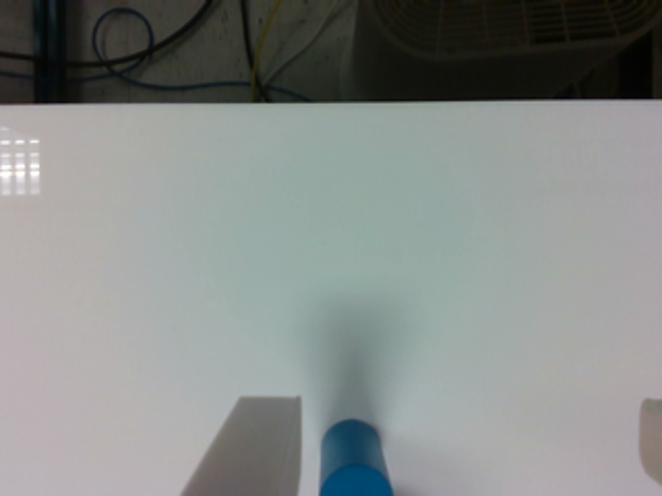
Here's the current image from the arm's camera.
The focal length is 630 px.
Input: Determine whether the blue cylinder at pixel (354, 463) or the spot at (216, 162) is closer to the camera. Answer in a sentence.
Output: That's the blue cylinder at pixel (354, 463).
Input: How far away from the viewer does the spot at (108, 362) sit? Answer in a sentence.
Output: The depth is 29.8 cm.
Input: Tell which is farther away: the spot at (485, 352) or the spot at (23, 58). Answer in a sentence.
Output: The spot at (23, 58) is more distant.
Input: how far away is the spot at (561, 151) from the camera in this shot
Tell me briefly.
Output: About 29.9 cm from the camera.
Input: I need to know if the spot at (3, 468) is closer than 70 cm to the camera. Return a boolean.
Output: True
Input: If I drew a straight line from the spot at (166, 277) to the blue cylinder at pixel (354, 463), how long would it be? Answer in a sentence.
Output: I get 12.3 cm.
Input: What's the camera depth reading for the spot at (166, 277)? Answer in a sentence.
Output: It's about 29.8 cm away.
